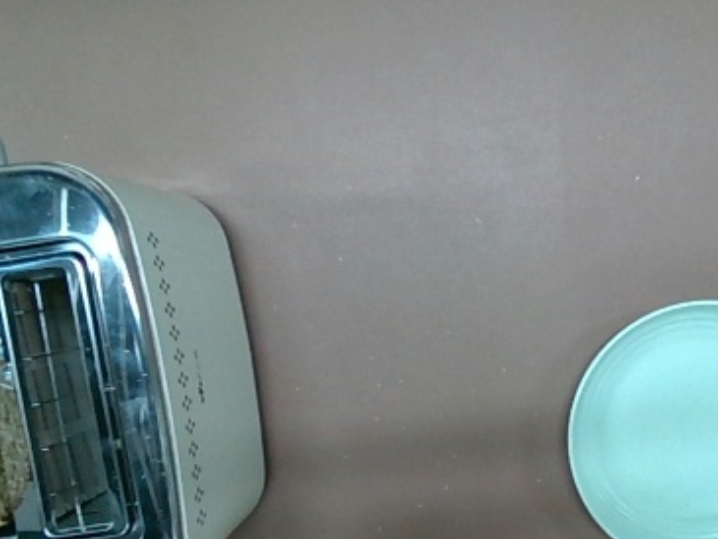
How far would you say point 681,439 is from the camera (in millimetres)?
530

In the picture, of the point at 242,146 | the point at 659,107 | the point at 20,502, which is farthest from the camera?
the point at 242,146

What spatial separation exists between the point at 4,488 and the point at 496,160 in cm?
37.3

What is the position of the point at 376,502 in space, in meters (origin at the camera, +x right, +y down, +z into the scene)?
(0.013, 0.176, 0.570)

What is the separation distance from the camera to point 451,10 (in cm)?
56.1

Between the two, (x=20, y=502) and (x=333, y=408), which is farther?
(x=333, y=408)

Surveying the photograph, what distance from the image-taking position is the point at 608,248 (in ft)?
1.784

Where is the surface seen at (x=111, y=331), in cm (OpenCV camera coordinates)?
(-12.5, 3.2, 40.6)

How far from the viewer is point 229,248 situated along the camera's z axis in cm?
57.1

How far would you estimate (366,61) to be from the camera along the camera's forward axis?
1.871 ft

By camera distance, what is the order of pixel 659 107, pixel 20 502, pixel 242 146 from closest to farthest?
pixel 20 502 → pixel 659 107 → pixel 242 146

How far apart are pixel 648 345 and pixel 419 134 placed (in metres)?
0.227

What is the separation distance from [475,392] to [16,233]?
1.038 ft

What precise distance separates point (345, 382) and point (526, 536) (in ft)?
0.588

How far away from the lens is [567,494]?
0.548 meters

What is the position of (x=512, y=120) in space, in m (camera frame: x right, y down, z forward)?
(0.112, -0.108, 0.555)

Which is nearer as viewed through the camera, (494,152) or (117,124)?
(494,152)

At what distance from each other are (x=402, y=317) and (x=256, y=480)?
156 mm

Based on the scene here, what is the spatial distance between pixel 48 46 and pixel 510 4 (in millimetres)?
340

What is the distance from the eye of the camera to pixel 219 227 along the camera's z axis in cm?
56.4

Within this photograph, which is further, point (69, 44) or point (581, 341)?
point (69, 44)

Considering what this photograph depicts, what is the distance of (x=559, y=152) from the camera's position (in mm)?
549

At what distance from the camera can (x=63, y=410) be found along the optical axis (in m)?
0.436
